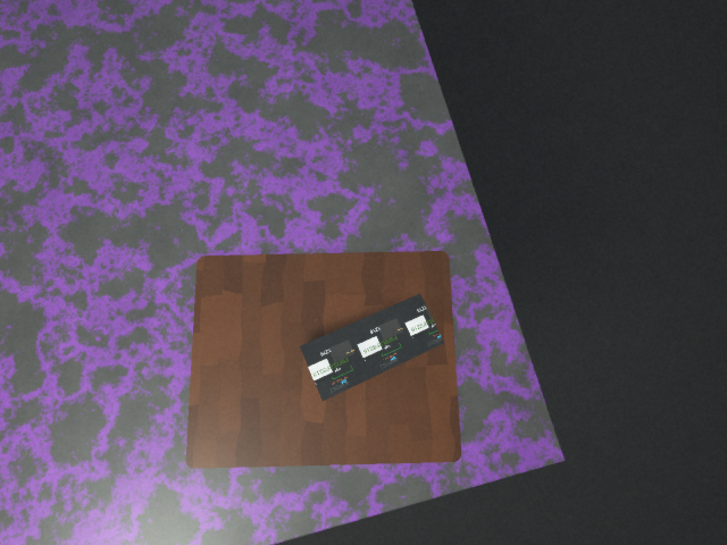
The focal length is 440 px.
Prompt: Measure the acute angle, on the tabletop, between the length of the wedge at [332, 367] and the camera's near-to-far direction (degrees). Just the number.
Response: 64

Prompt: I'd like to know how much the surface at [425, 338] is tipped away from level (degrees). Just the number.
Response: 9

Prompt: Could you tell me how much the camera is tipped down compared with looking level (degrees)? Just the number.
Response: 78

